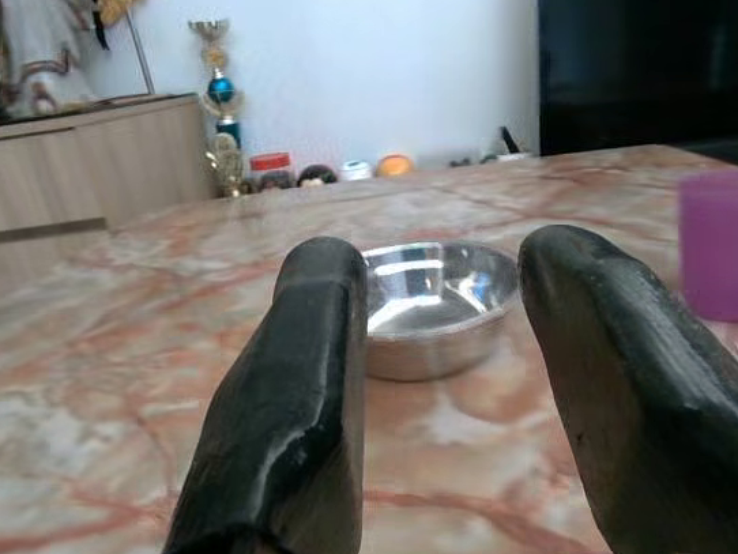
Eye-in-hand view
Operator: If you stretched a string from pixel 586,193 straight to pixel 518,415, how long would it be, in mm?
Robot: About 447 millimetres apart.
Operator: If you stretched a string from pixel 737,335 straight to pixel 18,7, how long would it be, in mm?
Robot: About 1341 millimetres apart.
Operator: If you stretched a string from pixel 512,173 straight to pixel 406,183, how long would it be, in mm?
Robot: About 155 millimetres apart.
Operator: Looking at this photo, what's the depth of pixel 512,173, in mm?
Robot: That's 792 millimetres.
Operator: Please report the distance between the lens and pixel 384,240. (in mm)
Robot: 584 millimetres, roughly.
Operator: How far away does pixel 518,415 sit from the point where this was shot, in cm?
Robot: 27.4 centimetres from the camera.
